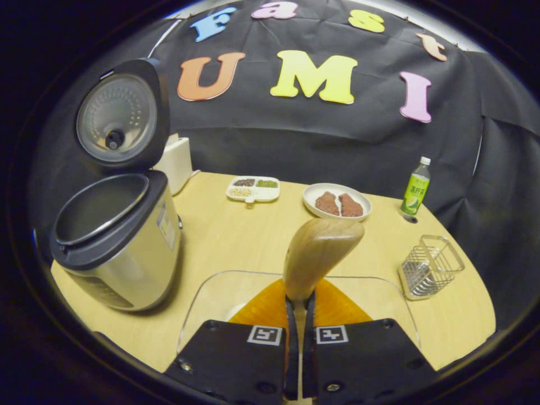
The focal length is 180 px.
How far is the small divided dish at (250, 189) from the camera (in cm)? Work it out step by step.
True size ≈ 16.6 cm
Opposite edges: (226, 189), (279, 189)
Size in pixels = 279 − 226 = 53 px
Depth = focal length × true size / size in pixels = 180 × 16.6 / 53 = 56.4 cm
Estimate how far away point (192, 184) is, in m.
0.561
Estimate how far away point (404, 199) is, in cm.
50.0
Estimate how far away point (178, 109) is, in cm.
55.9
